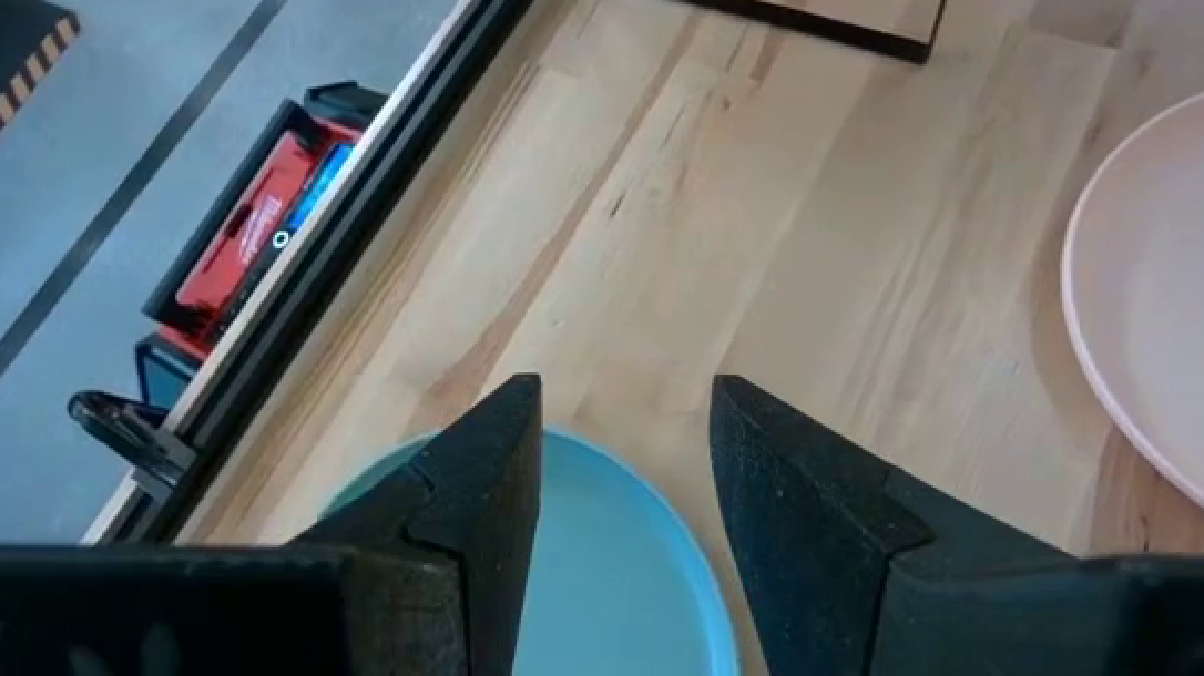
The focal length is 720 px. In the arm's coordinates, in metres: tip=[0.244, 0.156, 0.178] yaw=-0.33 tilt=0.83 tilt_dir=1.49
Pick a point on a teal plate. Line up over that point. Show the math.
Teal plate: pixel (626, 612)
Where the gripper would land: (729, 541)
Offset right in the image ~ -0.040 m
Offset up in the image ~ -0.025 m
Image right, in the arm's axes = (cos(yaw), sin(yaw)) = (cos(-0.33), sin(-0.33)) = (0.946, -0.324)
Image up, in the arm's axes = (-sin(yaw), cos(yaw)) = (0.324, 0.946)
Move = offset right * image right + offset up * image up = -0.040 * (0.946, -0.324) + (-0.025) * (0.324, 0.946) = (-0.046, -0.011) m
Goal = tip + move = (0.244, 0.156) + (-0.046, -0.011) = (0.198, 0.145) m
Distance to move = sqrt((-0.046)**2 + (-0.011)**2) = 0.047 m
Lined up to begin with (within 0.02 m)? 0.047 >= 0.02, so no
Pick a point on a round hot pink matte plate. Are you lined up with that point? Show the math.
Round hot pink matte plate: pixel (1169, 247)
Where the gripper would land: (729, 541)
Offset right in the image ~ 0.176 m
Offset up in the image ~ 0.100 m
Image right, in the arm's axes = (cos(yaw), sin(yaw)) = (cos(-0.33), sin(-0.33)) = (0.946, -0.324)
Image up, in the arm's axes = (-sin(yaw), cos(yaw)) = (0.324, 0.946)
Move = offset right * image right + offset up * image up = 0.176 * (0.946, -0.324) + 0.100 * (0.324, 0.946) = (0.199, 0.038) m
Goal = tip + move = (0.244, 0.156) + (0.199, 0.038) = (0.443, 0.194) m
Distance to move = sqrt(0.199**2 + 0.038**2) = 0.203 m
Lined up (within 0.02 m)? 0.203 >= 0.02, so no
